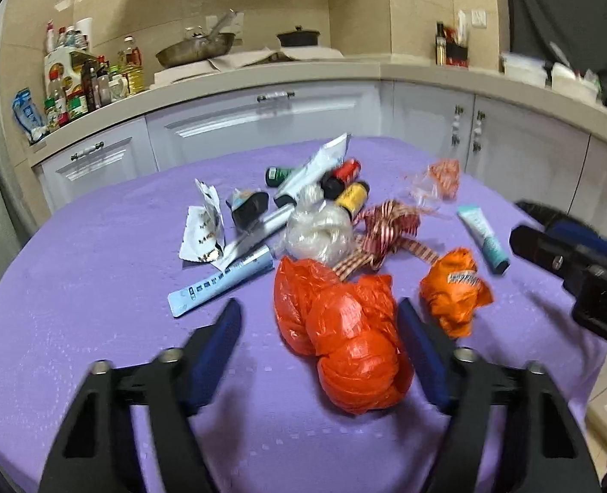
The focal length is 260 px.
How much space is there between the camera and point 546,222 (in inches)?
14.65

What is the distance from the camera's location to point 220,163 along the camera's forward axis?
431mm

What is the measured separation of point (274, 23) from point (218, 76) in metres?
0.75

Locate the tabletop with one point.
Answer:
(83,285)

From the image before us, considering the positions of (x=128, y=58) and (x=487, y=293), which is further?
(x=128, y=58)

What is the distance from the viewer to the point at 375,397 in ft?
0.30

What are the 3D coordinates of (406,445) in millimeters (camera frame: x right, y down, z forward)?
(47, 96, 93)

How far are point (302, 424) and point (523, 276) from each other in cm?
20.0

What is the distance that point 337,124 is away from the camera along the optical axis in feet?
2.79

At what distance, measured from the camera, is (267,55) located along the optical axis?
26.21 inches

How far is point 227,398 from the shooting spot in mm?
123

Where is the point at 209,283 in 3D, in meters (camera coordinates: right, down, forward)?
(-0.069, 0.027, 0.185)

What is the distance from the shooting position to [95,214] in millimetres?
333

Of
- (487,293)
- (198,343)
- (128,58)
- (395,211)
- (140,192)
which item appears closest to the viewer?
(198,343)

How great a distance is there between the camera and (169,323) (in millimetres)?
167

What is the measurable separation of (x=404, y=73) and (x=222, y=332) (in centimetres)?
91.2

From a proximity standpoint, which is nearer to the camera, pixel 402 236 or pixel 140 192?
pixel 402 236

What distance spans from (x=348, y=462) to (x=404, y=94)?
0.95 meters
